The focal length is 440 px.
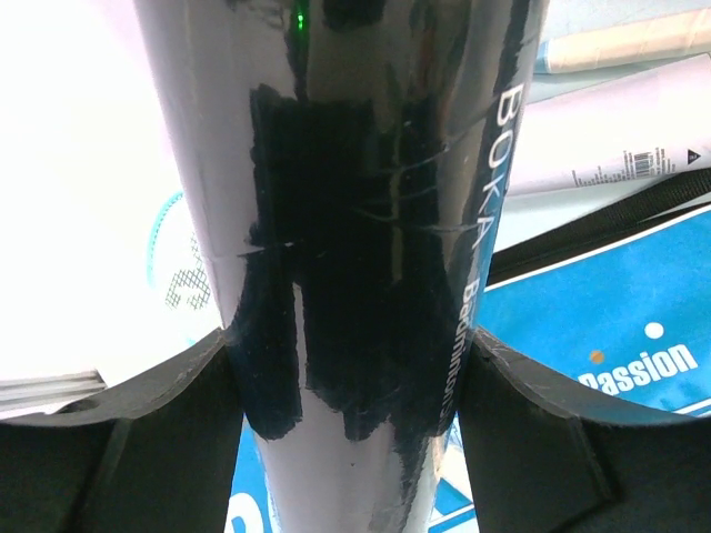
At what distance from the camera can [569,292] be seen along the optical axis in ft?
0.998

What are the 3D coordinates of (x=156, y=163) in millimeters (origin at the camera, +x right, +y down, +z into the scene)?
(-297, -155, 630)

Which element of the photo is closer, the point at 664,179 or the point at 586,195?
the point at 664,179

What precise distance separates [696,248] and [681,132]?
0.072m

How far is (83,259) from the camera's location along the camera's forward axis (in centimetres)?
62.0

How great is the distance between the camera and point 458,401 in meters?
0.120

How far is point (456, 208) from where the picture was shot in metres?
0.072

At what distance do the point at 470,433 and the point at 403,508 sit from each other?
1.34 inches

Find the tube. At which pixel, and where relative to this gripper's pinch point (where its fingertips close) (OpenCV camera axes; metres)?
[367, 222], offset (0.003, -0.025, -0.081)

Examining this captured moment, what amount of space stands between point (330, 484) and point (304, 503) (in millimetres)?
16

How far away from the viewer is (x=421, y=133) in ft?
0.204

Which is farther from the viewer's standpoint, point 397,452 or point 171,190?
point 171,190

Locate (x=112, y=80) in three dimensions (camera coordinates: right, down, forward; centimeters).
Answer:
(-31.1, -23.9, 54.2)

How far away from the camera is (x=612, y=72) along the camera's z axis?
12.17 inches

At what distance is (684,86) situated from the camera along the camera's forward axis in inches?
9.31

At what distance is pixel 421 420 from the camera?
10.4cm

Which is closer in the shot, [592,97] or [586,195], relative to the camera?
[592,97]

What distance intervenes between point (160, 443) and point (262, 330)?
0.086ft
